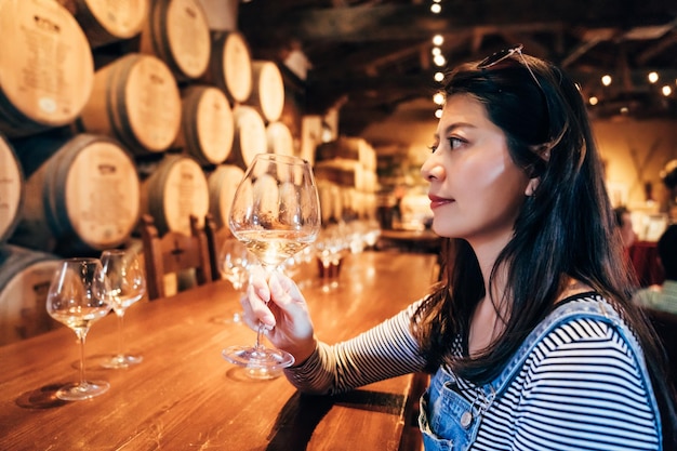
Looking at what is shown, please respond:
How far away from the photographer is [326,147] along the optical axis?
24.6 feet

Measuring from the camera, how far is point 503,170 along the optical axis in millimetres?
831

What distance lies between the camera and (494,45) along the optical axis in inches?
356

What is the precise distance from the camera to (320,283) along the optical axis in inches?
91.0

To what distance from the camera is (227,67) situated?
12.6 ft

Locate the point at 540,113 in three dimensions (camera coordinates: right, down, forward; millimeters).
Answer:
(340, -189, 824)

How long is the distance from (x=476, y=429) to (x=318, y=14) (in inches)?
183

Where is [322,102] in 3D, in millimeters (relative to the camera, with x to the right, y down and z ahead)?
(-222, -1746, 6926)

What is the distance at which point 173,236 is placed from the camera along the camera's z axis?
2396 mm

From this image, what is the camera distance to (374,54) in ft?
23.7

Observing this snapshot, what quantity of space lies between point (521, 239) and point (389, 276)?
193 centimetres

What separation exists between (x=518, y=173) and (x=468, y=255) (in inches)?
13.1

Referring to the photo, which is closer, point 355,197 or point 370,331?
point 370,331

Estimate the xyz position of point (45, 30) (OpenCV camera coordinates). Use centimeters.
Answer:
(-122, -81, 203)

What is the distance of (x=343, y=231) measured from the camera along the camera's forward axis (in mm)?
2662

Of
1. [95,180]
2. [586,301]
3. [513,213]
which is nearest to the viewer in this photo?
[586,301]

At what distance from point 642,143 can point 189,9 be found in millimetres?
10795

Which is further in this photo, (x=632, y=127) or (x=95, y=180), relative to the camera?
(x=632, y=127)

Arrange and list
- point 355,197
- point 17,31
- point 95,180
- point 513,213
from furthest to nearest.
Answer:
point 355,197
point 95,180
point 17,31
point 513,213

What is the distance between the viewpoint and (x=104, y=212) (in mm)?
2447

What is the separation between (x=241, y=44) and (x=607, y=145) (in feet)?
31.9

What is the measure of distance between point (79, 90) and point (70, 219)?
23.0 inches

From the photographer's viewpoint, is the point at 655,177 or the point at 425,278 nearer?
the point at 425,278
